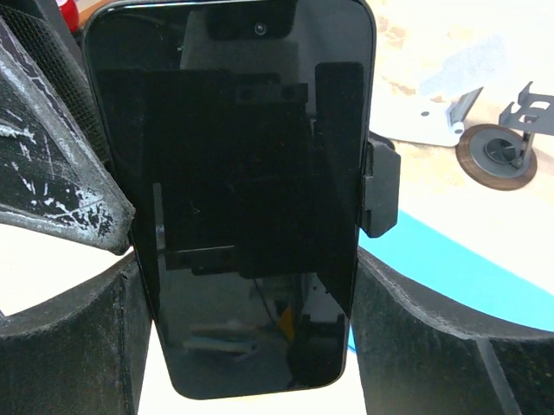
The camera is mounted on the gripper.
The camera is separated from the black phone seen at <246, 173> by 100 mm.
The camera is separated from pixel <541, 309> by 378 mm.
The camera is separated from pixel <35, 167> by 90 mm.
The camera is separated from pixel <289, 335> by 127 mm.
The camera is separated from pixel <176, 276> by 112 mm.
